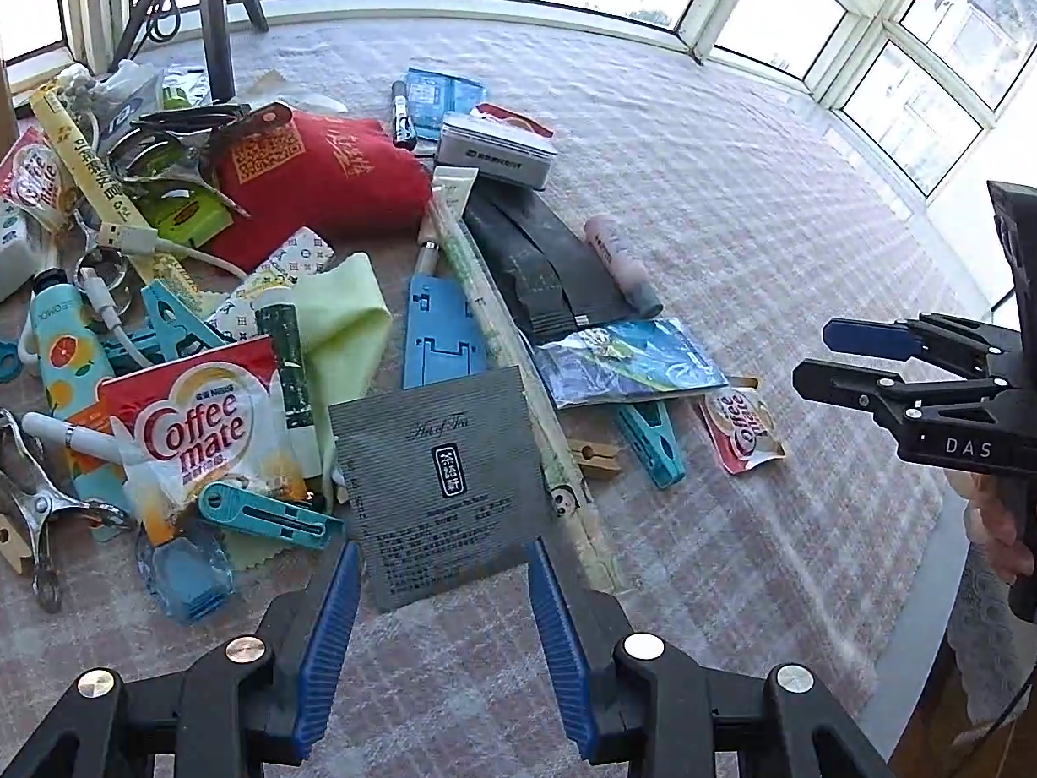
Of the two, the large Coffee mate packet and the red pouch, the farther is the red pouch.
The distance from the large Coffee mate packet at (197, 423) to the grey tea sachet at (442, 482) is 87mm.
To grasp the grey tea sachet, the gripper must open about 72mm.
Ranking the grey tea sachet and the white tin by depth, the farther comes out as the white tin.
